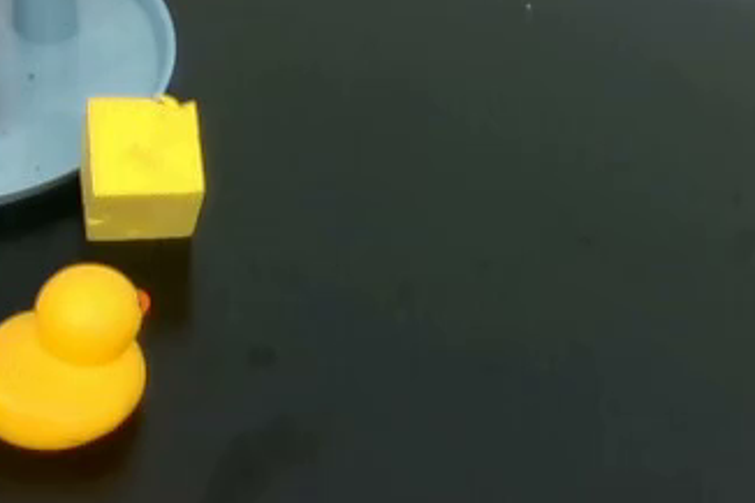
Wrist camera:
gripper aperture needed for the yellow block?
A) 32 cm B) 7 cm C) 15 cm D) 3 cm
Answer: D) 3 cm
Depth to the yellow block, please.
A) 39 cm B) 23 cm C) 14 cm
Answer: A) 39 cm
